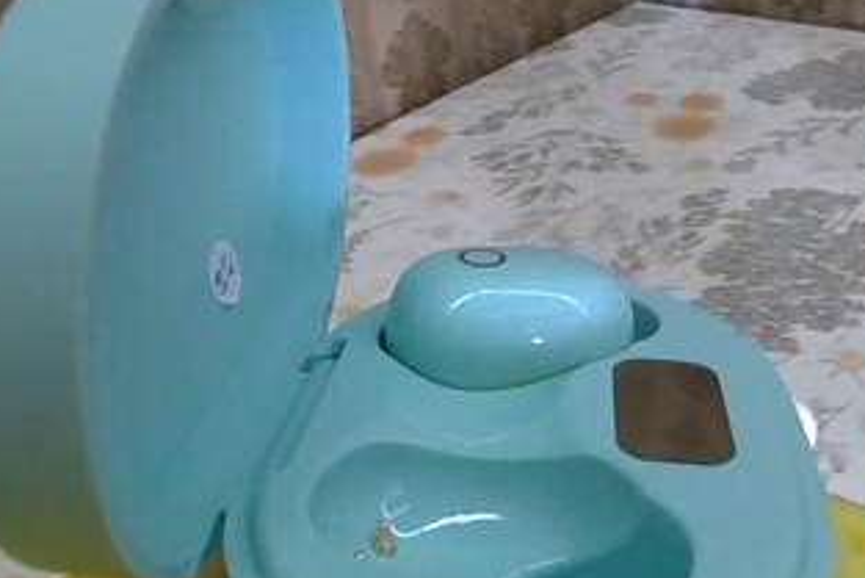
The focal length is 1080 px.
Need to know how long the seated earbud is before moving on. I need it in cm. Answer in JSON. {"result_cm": 2.0}
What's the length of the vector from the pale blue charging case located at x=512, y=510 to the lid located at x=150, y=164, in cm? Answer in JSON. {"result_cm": 3.4}
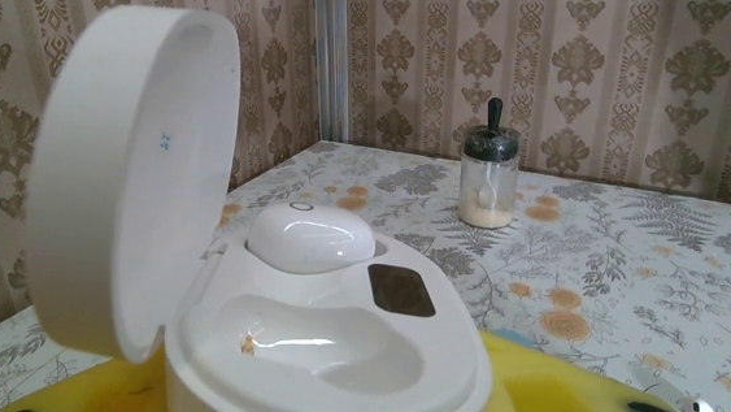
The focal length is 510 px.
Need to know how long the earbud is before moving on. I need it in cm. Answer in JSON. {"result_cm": 2.0}
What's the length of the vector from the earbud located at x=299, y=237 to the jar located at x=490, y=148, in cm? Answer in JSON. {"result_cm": 52.3}
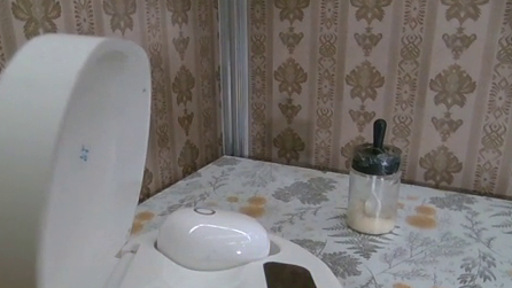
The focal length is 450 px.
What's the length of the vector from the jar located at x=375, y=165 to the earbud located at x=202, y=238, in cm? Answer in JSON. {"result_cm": 52.4}
